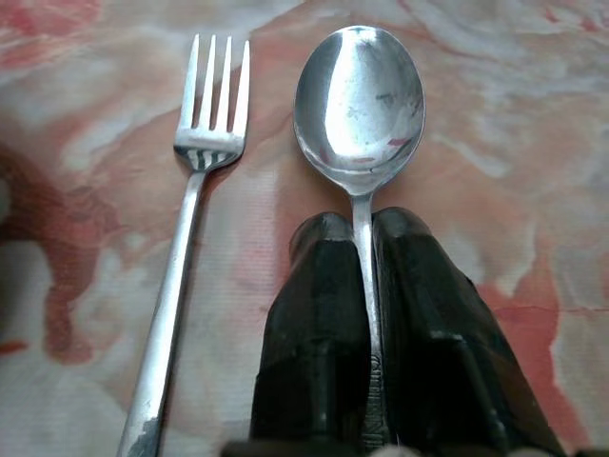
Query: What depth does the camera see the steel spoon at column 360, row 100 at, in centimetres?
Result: 12.2
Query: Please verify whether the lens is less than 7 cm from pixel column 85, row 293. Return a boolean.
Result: False
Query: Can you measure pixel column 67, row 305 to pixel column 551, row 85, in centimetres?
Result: 21.7
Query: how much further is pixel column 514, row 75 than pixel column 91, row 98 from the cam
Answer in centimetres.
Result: 4.8
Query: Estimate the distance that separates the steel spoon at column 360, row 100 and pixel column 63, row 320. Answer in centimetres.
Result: 10.4
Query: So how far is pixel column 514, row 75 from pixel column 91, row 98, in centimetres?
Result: 18.4
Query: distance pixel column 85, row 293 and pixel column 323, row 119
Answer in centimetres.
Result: 8.6
